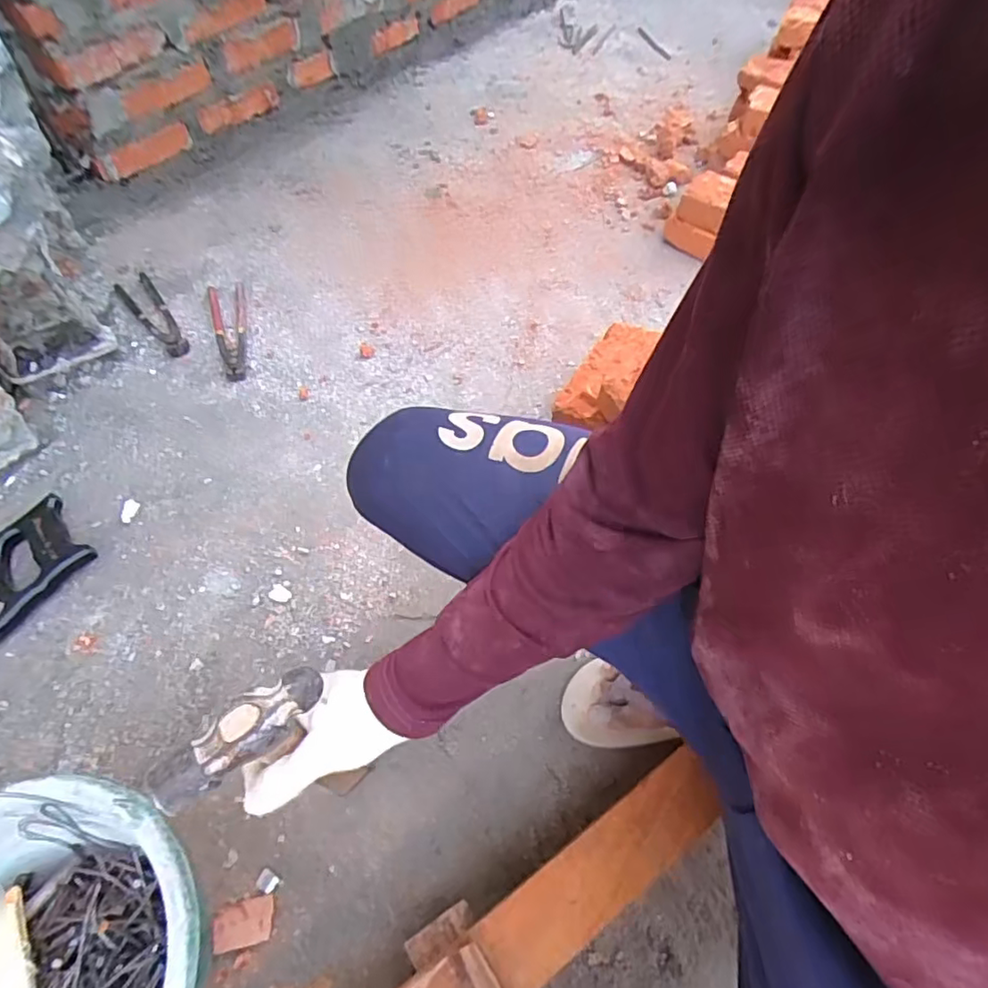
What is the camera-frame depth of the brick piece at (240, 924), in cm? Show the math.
Edge pixels: (212, 924), (273, 924)
True size across the line of sight ~ 5.5 cm
Size in the image = 273 - 212 = 61 px
Focal length ~ 600 px
Depth = focal length * true size / size in the image = 600 * 5.5 / 61 = 54.1 cm
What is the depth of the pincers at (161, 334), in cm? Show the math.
Edge pixels: (117, 283), (177, 357)
True size across the line of sight ~ 15.7 cm
Size in the image = sqrt((177 - 117)**2 + (357 - 283)**2) = 95 px
Depth = focal length * true size / size in the image = 600 * 15.7 / 95 = 99.2 cm
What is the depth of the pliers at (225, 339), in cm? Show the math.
Edge pixels: (215, 288), (231, 382)
True size across the line of sight ~ 15.3 cm
Size in the image = sqrt((231 - 215)**2 + (382 - 288)**2) = 95 px
Depth = focal length * true size / size in the image = 600 * 15.3 / 95 = 96.6 cm
